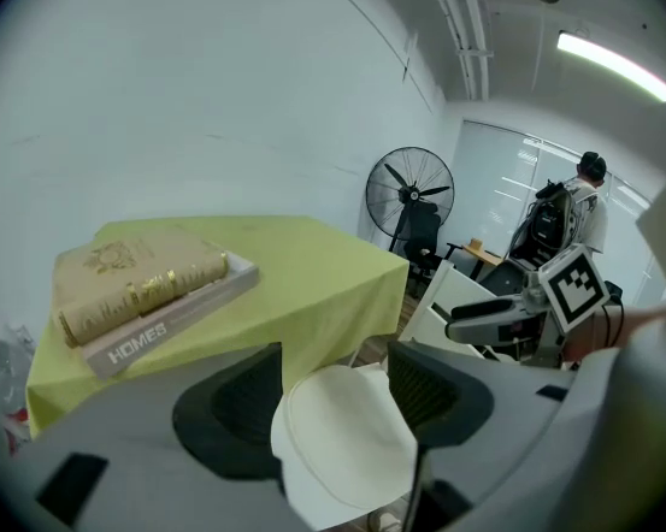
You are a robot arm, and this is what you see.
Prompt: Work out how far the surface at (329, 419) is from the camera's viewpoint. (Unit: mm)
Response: Looks like 392 mm.

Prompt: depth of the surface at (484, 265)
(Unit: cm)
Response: That's 184.3 cm.

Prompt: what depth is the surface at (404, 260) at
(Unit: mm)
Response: The camera is 655 mm from the surface at (404, 260).

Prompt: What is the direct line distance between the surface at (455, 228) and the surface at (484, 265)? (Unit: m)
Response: I get 0.637 m.

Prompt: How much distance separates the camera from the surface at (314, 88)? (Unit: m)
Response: It's roughly 0.670 m from the lens.

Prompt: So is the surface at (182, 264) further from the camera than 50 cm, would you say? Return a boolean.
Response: false

